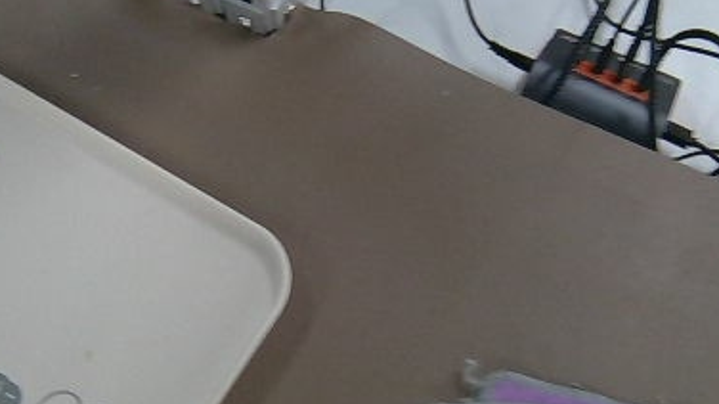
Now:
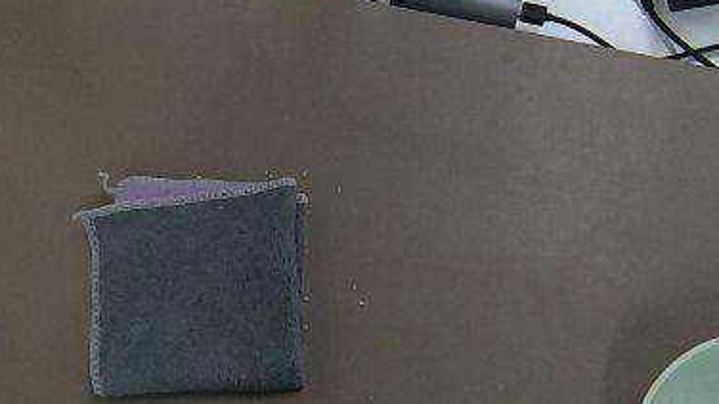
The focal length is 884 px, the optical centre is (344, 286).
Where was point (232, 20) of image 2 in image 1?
[637, 203]
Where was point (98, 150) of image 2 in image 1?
[459, 325]
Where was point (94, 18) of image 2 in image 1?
[474, 165]
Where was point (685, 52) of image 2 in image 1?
out of view
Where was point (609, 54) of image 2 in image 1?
out of view
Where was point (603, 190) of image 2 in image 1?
out of view
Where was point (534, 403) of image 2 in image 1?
out of view
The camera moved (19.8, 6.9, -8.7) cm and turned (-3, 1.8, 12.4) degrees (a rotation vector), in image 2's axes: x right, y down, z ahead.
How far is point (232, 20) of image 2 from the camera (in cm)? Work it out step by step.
In image 1: (637, 203)
Lens distortion: small
With the camera's turn undone = (637, 203) rotated by (3, -1.8, -12.4) degrees = (579, 99)
Shift in x = 579 - 232 = 347 px
Pixels from centre = 579 - 344 = 235 px
Depth = (focal length × move right - pixels from centre × move ahead) / shift = (884 × 19.8 - 235 × (-8.7)) / 347 = (17503.2 - (-2044.5)) / 347 = 19547.7 / 347 = 56.3 cm
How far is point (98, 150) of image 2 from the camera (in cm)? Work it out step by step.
In image 1: (459, 325)
Lens distortion: small
With the camera's turn undone = (459, 325) rotated by (3, -1.8, -12.4) degrees = (432, 256)
Shift in x = 432 - 98 = 334 px
Pixels from centre = 432 - 344 = 88 px
Depth = (focal length × move right - pixels from centre × move ahead) / shift = (884 × 19.8 - 88 × (-8.7)) / 334 = (17503.2 - (-765.6)) / 334 = 18268.8 / 334 = 54.7 cm
